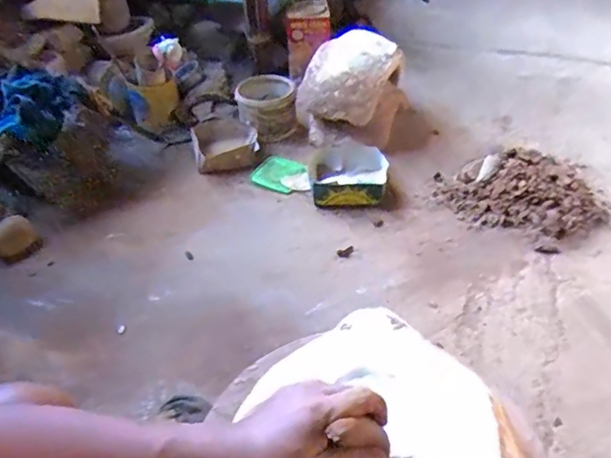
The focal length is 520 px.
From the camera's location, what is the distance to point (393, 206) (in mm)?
1379

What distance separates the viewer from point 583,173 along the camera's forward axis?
139.7cm

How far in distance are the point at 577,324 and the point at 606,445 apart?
10.51 inches

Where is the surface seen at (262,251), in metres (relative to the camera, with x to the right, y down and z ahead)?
(-0.118, 0.061, 1.446)

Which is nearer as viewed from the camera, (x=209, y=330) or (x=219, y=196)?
(x=209, y=330)

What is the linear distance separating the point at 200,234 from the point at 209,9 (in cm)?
90.8

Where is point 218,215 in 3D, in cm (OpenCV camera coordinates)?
(-23.7, -3.8, 142.4)

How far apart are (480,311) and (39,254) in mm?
1022

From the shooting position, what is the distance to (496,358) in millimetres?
1022

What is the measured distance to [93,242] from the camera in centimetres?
134.3

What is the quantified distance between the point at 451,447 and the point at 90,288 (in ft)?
3.48

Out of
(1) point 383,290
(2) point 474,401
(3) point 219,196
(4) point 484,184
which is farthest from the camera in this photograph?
(3) point 219,196

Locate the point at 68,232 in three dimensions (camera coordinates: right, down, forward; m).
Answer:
(-0.592, 0.008, 1.318)

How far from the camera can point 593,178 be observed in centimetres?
138.8

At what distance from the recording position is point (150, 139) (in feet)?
5.39

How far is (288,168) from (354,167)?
18.6 cm

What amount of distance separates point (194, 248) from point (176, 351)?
0.34 metres

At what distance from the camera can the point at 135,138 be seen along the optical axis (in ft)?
5.38

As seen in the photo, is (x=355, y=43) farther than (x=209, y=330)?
Yes

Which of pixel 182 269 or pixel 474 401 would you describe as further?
pixel 182 269

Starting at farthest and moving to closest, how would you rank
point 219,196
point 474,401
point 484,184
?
point 219,196 → point 484,184 → point 474,401

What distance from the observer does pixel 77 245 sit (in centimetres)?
132.1

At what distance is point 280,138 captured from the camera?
159.4 cm
